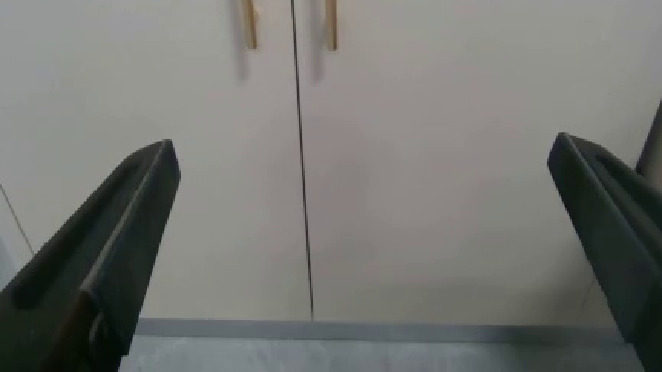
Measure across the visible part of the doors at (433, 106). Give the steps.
Real size ≈ 40.1 cm
Endpoints: (301, 105), (655, 110)
Apparent size = √((655 - 301)² + (110 - 105)²) = 354 px
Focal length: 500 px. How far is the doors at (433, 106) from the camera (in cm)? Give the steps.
Distance from the camera = focal length × real size / apparent size = 500 × 40.1 / 354 = 56.6 cm
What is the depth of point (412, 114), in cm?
57.4
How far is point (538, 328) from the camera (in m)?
0.862
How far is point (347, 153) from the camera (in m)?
0.611
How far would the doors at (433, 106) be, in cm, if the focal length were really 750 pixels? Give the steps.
Distance from the camera = focal length × real size / apparent size = 750 × 40.1 / 354 = 85.0 cm
